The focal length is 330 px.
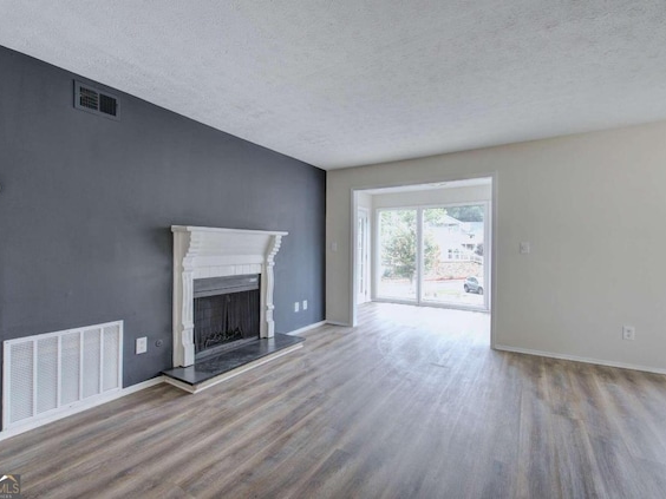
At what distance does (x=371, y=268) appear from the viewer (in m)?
7.51

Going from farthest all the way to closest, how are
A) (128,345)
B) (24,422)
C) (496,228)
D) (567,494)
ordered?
(496,228), (128,345), (24,422), (567,494)

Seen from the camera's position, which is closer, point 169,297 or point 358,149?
point 169,297

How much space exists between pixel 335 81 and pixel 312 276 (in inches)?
123

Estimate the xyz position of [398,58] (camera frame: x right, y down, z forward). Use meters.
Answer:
(0.43, -1.28, 2.19)

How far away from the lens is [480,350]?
13.1 feet

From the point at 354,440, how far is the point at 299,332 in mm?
2686

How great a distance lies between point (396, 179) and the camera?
480 cm

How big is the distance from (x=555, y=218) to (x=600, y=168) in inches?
25.8

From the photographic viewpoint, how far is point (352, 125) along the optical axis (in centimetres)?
340

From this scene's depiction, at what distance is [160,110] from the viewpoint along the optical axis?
2958mm

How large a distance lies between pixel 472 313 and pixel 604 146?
11.3 ft

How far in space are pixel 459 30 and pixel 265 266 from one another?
10.1ft

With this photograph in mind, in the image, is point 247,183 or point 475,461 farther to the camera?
point 247,183

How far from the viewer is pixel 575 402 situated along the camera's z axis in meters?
2.69

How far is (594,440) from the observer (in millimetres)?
2172

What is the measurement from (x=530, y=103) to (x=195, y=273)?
345 centimetres

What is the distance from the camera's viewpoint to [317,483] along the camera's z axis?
68.7 inches

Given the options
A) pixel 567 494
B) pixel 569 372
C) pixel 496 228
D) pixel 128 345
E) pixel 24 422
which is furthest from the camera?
pixel 496 228

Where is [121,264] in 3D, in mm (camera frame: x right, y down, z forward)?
(-1765, 127, 2668)

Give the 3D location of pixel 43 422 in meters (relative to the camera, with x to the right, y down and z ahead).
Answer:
(-2.02, 1.21, 2.22)

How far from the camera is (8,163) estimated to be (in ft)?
6.84
